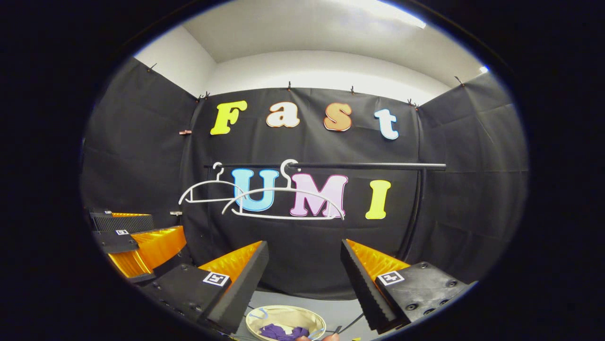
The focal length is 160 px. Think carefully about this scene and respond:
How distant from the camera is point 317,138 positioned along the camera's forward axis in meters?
0.968

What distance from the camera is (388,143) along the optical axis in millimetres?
942

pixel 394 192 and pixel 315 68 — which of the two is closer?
pixel 394 192

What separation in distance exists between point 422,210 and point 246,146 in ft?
4.466

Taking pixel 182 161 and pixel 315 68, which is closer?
pixel 182 161

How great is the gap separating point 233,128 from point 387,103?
124.9 centimetres

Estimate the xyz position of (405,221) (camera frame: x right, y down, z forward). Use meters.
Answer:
(0.766, 0.400, 0.898)

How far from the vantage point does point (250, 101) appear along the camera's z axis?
1.009 m

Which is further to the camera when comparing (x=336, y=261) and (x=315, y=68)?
(x=315, y=68)

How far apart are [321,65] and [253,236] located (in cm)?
181.0

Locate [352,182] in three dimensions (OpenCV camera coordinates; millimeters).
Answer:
(310, 60, 925)

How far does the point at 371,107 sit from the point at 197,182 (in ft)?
4.858

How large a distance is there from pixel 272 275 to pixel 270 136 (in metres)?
1.163

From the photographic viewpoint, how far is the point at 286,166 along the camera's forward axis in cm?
44.1

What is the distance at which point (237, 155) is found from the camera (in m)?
0.974

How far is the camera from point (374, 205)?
2.973ft

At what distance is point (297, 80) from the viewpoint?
3.652 feet

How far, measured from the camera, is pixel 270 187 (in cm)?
94.4

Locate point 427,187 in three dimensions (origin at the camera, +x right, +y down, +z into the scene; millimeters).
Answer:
(887, 109, 814)

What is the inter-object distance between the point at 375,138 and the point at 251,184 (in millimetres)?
919

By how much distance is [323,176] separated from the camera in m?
0.936
